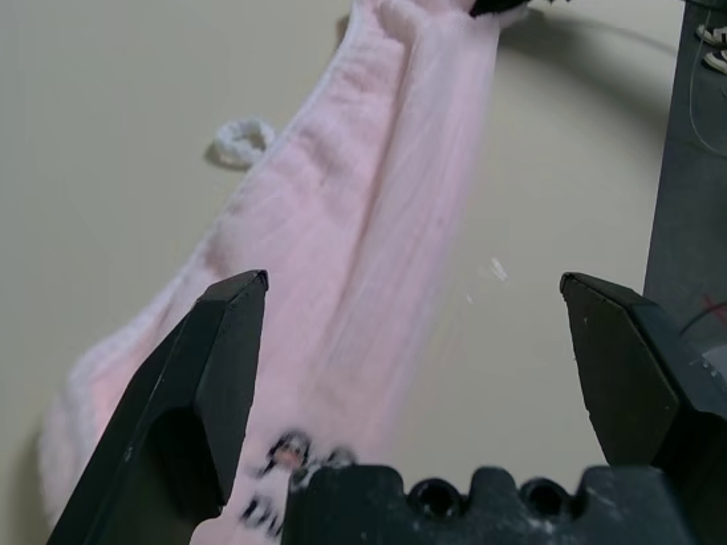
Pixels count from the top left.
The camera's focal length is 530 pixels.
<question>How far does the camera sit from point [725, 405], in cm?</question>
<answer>7.6 cm from the camera.</answer>
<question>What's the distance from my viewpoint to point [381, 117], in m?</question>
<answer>Roughly 0.313 m from the viewpoint.</answer>
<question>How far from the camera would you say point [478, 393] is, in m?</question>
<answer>Maybe 0.222 m.</answer>
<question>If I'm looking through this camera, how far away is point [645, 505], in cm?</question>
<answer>6.0 cm.</answer>
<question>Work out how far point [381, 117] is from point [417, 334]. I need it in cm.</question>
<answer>14.5 cm</answer>
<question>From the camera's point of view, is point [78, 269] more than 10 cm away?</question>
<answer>yep</answer>
